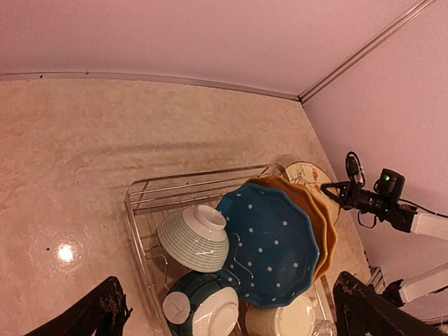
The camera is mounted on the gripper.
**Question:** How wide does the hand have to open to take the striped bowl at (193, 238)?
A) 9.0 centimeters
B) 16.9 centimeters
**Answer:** A

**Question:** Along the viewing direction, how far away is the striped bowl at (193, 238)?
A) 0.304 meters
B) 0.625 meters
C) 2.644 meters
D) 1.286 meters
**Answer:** A

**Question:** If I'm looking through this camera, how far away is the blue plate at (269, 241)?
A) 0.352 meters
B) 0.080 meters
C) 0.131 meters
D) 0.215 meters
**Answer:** A

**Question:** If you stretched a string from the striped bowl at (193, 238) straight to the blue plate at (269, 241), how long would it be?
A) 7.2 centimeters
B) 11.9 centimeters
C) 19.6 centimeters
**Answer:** B

